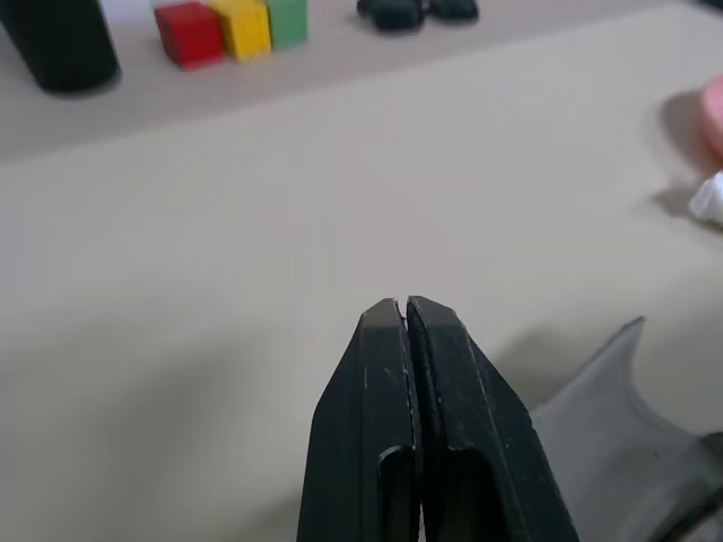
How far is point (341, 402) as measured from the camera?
67mm

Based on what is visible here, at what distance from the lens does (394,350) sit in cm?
7.2

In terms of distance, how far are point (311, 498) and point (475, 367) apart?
0.030 m

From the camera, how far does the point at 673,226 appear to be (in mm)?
277

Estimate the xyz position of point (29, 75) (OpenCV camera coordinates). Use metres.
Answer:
(-0.270, -0.162, 0.358)

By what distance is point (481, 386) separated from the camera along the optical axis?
0.066m

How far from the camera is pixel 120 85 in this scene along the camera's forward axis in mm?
355

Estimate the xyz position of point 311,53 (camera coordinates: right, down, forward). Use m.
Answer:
(-0.046, -0.201, 0.405)

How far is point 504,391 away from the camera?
0.068 meters

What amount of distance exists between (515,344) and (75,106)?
1.159 ft

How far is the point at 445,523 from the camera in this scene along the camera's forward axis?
63 mm

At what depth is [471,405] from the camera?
6.3 centimetres

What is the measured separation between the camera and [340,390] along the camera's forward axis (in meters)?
0.069

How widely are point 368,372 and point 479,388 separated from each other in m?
0.017

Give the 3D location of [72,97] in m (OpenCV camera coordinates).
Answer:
(-0.225, -0.137, 0.342)
